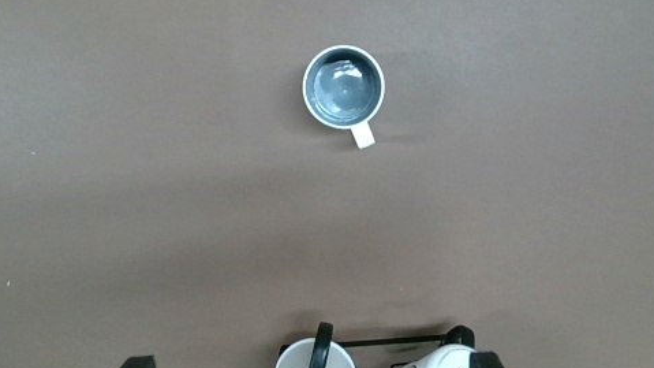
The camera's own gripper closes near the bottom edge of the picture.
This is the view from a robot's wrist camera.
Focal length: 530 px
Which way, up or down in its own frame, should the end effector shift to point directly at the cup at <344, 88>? Up.
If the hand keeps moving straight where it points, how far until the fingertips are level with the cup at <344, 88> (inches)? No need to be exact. 17 in.
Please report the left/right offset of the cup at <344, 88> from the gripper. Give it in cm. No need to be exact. Right 1 cm.
